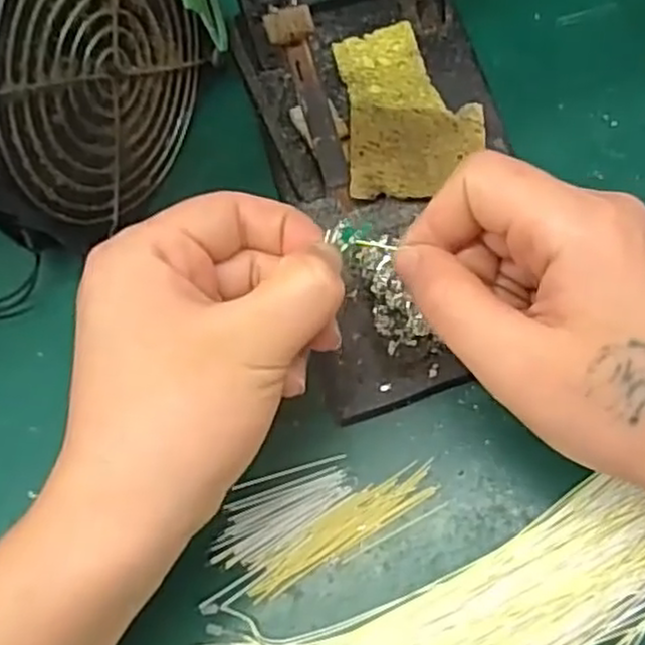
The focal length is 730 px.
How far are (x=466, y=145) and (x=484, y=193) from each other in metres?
0.097

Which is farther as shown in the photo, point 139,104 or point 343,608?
point 139,104

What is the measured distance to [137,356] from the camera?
0.212 m

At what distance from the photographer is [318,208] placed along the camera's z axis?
304 mm

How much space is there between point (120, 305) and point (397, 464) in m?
0.119

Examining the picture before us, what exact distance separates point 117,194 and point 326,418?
12.1 centimetres

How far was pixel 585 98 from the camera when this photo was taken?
12.31 inches

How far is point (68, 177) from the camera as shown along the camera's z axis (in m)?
0.279

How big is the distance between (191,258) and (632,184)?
0.187m

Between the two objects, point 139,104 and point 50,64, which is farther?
point 139,104

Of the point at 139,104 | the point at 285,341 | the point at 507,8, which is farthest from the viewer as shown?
the point at 507,8

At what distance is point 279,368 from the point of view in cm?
21.3

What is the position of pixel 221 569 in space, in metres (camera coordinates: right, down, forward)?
(-0.034, 0.088, 0.276)

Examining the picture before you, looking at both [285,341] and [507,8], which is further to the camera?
[507,8]

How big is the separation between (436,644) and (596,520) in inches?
2.75

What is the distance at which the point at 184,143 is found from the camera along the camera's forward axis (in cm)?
33.9

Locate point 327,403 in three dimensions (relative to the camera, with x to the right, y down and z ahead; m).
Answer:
(0.003, 0.031, 0.289)

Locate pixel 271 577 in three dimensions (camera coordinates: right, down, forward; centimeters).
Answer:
(-1.6, 9.1, 27.1)

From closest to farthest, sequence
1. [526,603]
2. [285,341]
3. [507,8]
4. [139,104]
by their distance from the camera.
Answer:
[285,341] → [526,603] → [139,104] → [507,8]

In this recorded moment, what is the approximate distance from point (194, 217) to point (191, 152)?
12.0cm

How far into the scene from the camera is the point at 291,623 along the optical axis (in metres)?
0.265

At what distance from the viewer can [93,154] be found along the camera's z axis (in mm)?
286

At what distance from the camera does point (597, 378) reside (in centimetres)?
18.5
